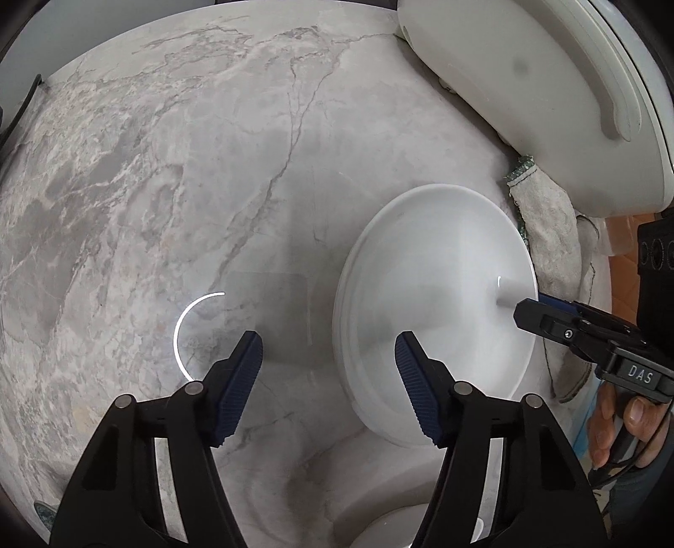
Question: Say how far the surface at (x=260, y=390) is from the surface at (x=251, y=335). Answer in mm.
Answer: 34 millimetres.

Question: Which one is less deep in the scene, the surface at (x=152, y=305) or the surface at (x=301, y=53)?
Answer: The surface at (x=152, y=305).

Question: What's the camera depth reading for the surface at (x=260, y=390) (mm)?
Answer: 121 millimetres.

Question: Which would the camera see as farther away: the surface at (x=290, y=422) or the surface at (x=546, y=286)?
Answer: The surface at (x=546, y=286).

